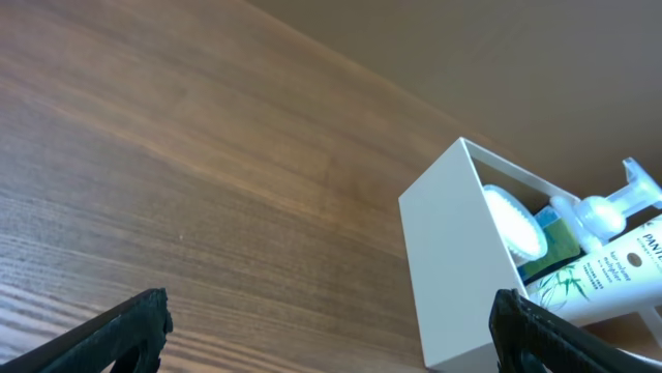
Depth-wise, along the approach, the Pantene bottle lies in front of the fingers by 0.143 meters.
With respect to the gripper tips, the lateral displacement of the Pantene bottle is 0.230 meters to the right.
